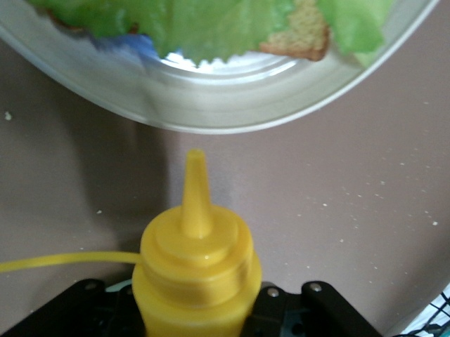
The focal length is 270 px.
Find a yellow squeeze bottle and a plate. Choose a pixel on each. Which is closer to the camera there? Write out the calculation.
Yellow squeeze bottle: at (197, 276), depth ≈ 9.3 cm
Plate: at (258, 91), depth ≈ 14.0 cm
Depths: 9.3 < 14.0
Closer to the camera: yellow squeeze bottle
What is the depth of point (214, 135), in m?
0.17
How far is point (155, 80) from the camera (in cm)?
12.7
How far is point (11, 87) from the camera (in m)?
0.12
